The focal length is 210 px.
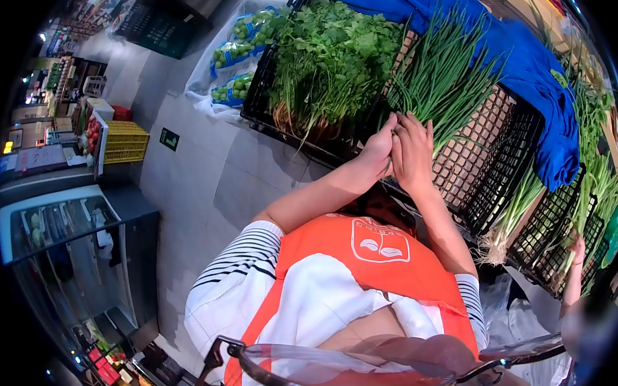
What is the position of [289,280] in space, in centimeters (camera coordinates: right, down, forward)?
(-1.8, 8.1, 18.5)

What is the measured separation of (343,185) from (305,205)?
6.9cm

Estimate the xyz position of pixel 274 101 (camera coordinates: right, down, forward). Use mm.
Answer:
(-87, -230, 489)

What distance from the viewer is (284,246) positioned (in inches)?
9.90

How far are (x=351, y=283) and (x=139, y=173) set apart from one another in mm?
2494

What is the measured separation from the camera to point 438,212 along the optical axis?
0.32 m

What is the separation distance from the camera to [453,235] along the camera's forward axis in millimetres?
315

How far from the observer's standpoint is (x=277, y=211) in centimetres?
36.3

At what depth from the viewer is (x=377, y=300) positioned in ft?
0.55

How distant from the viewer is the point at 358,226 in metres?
0.29

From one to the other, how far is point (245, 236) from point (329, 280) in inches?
6.22

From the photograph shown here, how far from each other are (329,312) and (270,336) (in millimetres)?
57

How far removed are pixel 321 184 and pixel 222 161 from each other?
1436 mm

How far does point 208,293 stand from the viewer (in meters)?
0.17

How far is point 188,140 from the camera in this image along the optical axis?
1626 mm

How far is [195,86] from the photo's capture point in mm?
765

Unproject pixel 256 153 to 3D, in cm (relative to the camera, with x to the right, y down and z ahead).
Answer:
(-38.2, -28.2, 148.0)
